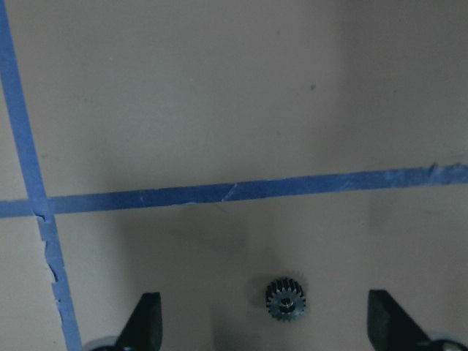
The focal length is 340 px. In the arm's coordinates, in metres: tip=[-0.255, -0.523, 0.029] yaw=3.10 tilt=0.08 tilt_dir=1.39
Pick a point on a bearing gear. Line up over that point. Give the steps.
Bearing gear: pixel (285, 294)
Where the gripper would land: (258, 267)
Gap right in the image ≈ 0.013 m
Gap up in the image ≈ -0.011 m
Image right, in the arm's axes = (cos(yaw), sin(yaw)) = (cos(3.10), sin(3.10)) = (-0.999, 0.042)
Image up, in the arm's axes = (-sin(yaw), cos(yaw)) = (-0.042, -0.999)
Move = gap right · image right + gap up · image up = 0.013 · (-0.999, 0.042) + (-0.011) · (-0.042, -0.999) = (-0.013, 0.012) m
Goal = tip + move = (-0.255, -0.523) + (-0.013, 0.012) = (-0.268, -0.511) m
Distance to move = √((-0.013)² + 0.012²) = 0.018 m
Already lined up (within 0.02 m)? 0.018 < 0.02, so yes
